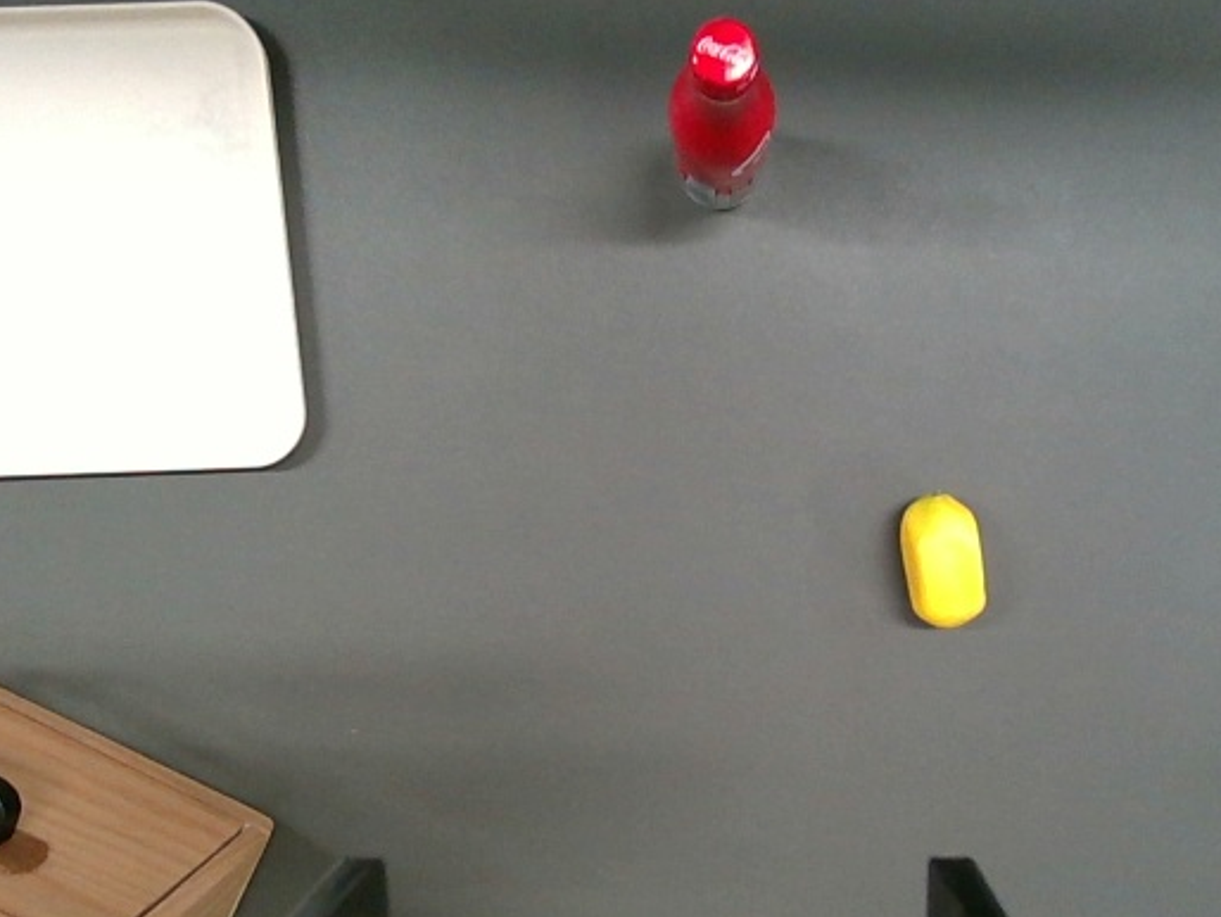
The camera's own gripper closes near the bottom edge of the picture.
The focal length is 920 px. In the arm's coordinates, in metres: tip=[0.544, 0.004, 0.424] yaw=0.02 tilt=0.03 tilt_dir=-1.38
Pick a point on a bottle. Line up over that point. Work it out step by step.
Bottle: at (720, 112)
Going straight down, the gripper lands at: (688, 537)
Gap right in the image ≈ 0.021 m
Gap up in the image ≈ 0.207 m
Image right, in the arm's axes = (cos(yaw), sin(yaw)) = (cos(0.02), sin(0.02)) = (1.000, 0.020)
Image up, in the arm's axes = (-sin(yaw), cos(yaw)) = (-0.020, 1.000)
Move = gap right × image right + gap up × image up = 0.021 × (1.000, 0.020) + 0.207 × (-0.020, 1.000) = (0.017, 0.207) m
Target = tip + move = (0.544, 0.004) + (0.017, 0.207) = (0.561, 0.211) m
Distance to move = √(0.017² + 0.207²) = 0.208 m
Already lined up (within 0.02 m)? 0.208 ≥ 0.02, so no
